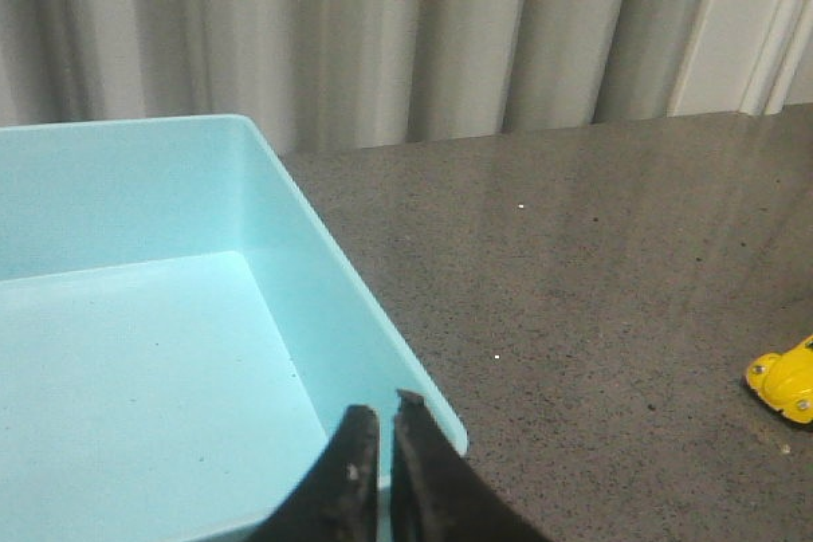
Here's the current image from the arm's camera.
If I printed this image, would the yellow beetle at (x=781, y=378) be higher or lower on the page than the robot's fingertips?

In the image, the yellow beetle at (x=781, y=378) appears higher than the robot's fingertips.

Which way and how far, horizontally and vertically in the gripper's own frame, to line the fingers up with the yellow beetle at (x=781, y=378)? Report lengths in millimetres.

You'd move 227 millimetres right and 104 millimetres down.

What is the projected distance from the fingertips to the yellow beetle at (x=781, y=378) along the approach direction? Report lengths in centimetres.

23.5 centimetres.

